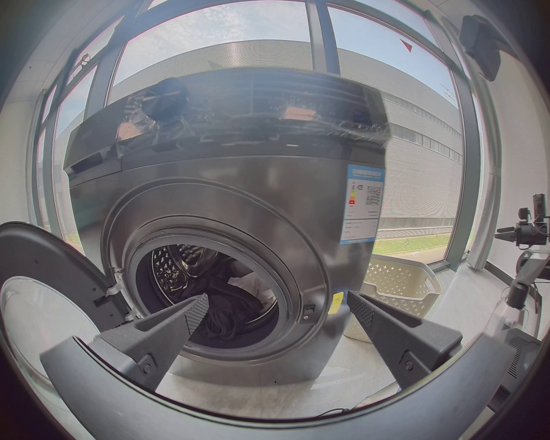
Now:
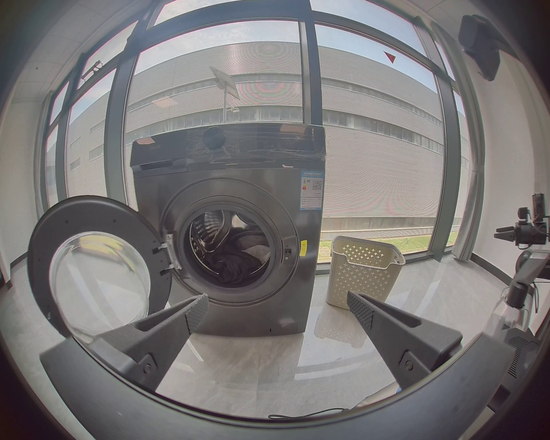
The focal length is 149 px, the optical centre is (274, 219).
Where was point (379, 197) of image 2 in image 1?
[402, 203]
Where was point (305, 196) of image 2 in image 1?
[352, 218]
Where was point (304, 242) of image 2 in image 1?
[339, 295]
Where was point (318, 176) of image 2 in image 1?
[376, 179]
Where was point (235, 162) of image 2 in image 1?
[205, 144]
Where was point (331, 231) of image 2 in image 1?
hidden
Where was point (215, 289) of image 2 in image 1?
[197, 347]
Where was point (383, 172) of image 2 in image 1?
[406, 173]
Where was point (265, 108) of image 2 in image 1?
hidden
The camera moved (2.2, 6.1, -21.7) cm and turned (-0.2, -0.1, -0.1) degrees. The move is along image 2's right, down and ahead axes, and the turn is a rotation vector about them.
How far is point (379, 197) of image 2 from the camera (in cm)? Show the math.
Same point in image 1: (402, 203)
Lens distortion: too large to triangulate
Depth ~ 98.0 cm
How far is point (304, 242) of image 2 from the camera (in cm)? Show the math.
Same point in image 1: (339, 295)
Lens distortion: too large to triangulate
Depth ~ 45.3 cm
